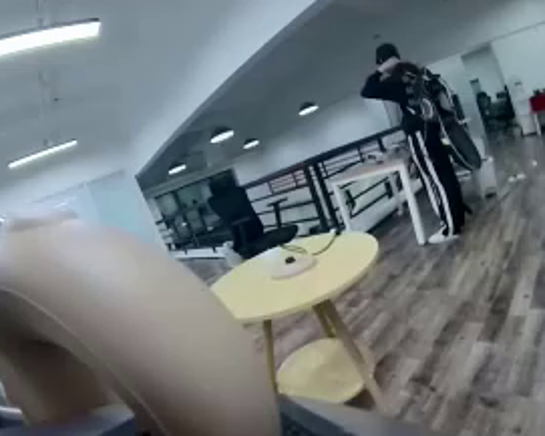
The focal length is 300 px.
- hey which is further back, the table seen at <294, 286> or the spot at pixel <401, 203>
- The spot at pixel <401, 203> is further.
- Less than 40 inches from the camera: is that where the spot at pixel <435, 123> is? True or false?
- False
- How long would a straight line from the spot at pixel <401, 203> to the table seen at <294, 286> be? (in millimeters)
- approx 3324 millimeters
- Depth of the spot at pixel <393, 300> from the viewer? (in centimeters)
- Estimated at 188.6 centimeters.
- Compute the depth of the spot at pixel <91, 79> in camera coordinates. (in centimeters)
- Somewhere near 434.4 centimeters.
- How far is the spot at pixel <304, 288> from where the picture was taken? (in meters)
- Maybe 0.799 meters.
